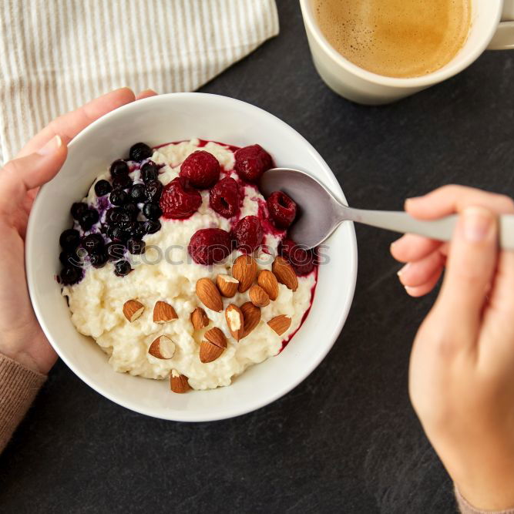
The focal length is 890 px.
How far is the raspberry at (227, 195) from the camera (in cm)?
45.6
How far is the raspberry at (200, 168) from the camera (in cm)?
45.6
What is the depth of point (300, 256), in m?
0.466
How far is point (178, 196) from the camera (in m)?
0.451
